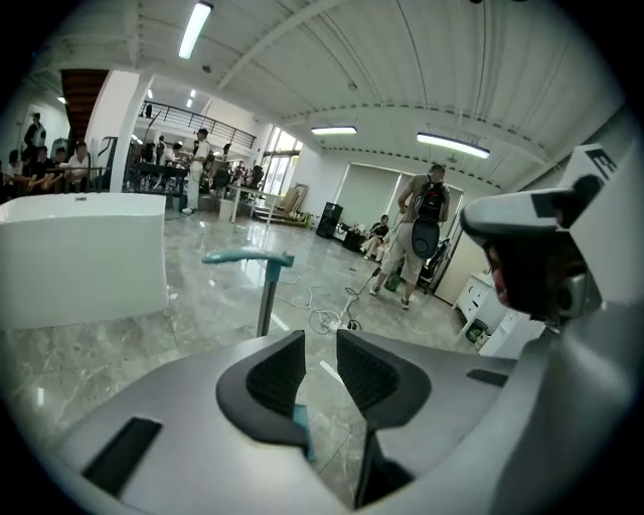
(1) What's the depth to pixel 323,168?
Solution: About 510.1 cm
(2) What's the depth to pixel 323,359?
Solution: About 83.0 cm
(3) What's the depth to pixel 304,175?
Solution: About 559.6 cm
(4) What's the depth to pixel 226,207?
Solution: About 293.2 cm
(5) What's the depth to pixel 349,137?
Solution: About 358.3 cm
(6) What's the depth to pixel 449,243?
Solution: About 239.7 cm
